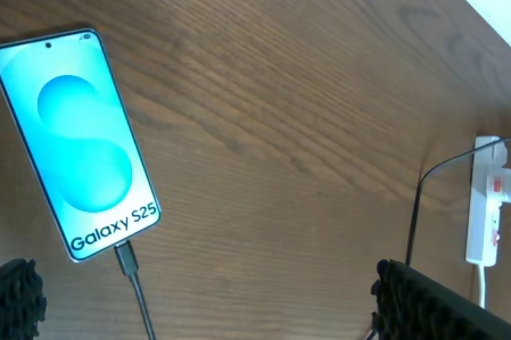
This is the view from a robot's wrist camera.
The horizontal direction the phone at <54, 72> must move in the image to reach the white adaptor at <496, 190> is right.
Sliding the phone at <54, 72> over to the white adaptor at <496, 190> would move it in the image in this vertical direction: down.
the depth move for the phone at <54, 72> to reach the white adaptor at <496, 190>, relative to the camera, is farther
